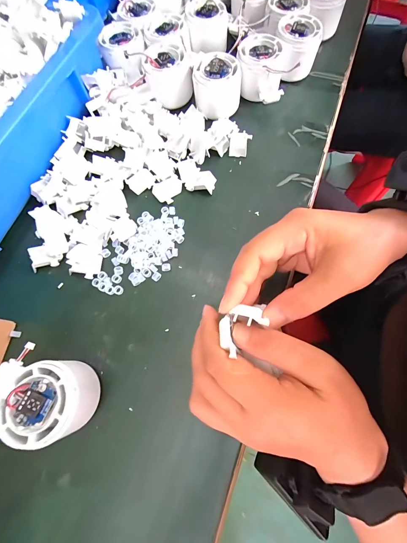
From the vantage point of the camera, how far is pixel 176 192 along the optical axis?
30.1 centimetres

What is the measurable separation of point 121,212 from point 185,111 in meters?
0.171

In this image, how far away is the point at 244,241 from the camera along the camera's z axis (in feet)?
0.923

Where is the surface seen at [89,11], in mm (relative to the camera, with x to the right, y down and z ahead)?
(-129, -293, 287)

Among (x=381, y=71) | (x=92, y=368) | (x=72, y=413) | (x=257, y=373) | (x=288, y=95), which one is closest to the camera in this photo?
(x=257, y=373)

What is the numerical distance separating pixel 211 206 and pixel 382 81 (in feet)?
2.146

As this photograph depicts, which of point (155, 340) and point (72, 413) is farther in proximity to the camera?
point (155, 340)

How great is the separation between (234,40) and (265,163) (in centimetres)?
20.0

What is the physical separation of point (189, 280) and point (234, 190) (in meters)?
0.121

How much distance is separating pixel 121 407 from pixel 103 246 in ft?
0.523

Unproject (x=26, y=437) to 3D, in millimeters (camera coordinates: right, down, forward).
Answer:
(-125, 117, 194)

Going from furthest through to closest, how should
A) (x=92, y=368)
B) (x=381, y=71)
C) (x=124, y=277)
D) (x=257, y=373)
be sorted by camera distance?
1. (x=381, y=71)
2. (x=124, y=277)
3. (x=92, y=368)
4. (x=257, y=373)

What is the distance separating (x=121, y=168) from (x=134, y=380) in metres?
0.237

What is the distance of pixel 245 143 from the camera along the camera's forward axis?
31.1 centimetres

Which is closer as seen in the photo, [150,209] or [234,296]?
[234,296]

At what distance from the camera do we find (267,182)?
0.301 meters

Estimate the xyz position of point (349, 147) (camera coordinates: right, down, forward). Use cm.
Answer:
(38.8, -33.0, 65.9)

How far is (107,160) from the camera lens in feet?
1.033

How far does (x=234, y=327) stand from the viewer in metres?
0.178

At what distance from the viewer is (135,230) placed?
287mm

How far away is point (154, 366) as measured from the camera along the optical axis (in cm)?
25.0

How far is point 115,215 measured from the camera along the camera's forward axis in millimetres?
291

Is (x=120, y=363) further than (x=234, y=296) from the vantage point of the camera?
Yes
